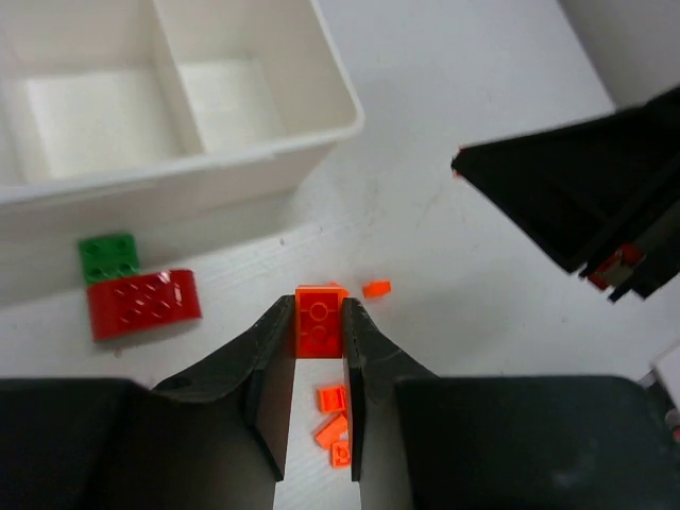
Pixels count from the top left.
Question: So which is further, the spot at 649,83 or the spot at 395,102?
Answer: spot at 649,83

Question: i need the depth for the spot at 48,283
In millimetres, please. Just the number.
Answer: 250

Question: Which is the closer of the two, the spot at 418,220 or the spot at 652,235?
Answer: spot at 652,235

Question: From this vantage point, how far off is the spot at 465,187? In millimetres, please. Just the number.
Answer: 380

Question: How far does the spot at 255,94 lie from the point of view of this shot? In millimetres, please. Just the number.
Answer: 327

Question: What's the spatial distance between the spot at 48,283 and the spot at 418,220? In millimetres, please. Just the number.
Answer: 268

